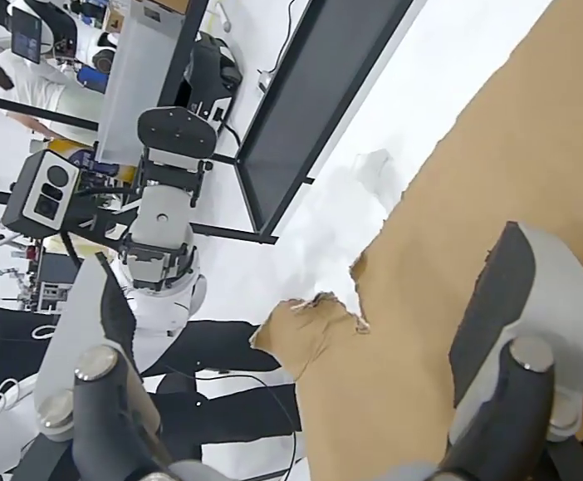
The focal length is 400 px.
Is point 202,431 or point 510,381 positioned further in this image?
point 202,431

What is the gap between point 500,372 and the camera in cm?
7.0

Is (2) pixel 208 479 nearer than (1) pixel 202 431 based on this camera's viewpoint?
Yes

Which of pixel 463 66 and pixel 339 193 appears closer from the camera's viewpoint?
pixel 463 66

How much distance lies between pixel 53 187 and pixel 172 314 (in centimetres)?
17.8

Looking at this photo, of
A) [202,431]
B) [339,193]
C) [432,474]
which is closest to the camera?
[432,474]

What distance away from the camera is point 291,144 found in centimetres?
91.1

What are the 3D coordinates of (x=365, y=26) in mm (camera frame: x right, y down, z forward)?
(147, -417, 751)

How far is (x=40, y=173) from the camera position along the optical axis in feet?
1.022

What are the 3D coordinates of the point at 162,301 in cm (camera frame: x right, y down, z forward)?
(-12.6, 6.3, 42.0)

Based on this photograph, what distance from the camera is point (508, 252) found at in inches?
3.57

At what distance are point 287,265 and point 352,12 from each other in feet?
1.920

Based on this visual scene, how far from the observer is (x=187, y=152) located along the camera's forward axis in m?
0.320

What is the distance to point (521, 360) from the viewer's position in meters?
0.069

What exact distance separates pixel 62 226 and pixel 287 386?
1013 mm

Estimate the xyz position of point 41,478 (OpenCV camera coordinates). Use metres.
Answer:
(-0.044, 0.042, 0.076)

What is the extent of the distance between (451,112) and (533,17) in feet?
0.333

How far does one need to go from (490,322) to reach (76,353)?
0.287ft

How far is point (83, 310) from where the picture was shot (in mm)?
99

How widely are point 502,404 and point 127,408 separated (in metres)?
0.065

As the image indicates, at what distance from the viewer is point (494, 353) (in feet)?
0.248

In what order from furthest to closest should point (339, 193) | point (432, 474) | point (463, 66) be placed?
point (339, 193) > point (463, 66) > point (432, 474)

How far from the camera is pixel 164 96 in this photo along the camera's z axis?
67.4 centimetres
